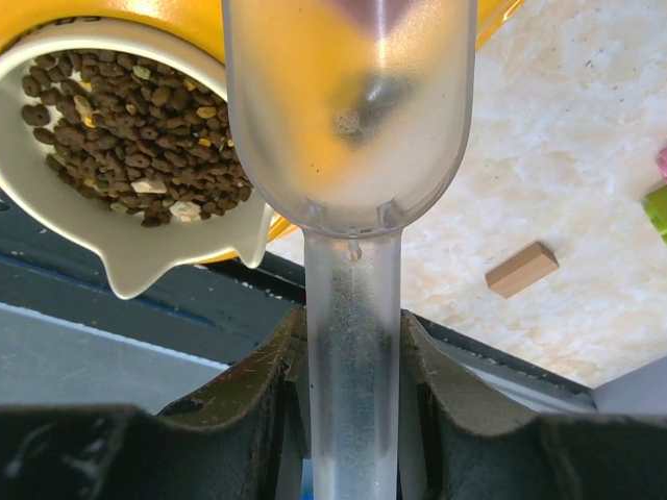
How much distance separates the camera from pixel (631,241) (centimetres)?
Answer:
Around 32.6cm.
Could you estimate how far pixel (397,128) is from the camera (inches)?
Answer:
I'd estimate 3.9in.
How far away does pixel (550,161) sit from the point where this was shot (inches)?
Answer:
That's 10.8in.
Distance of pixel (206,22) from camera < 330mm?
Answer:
Yes
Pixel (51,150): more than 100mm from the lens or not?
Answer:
Yes
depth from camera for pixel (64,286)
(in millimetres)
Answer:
Depth: 348mm.
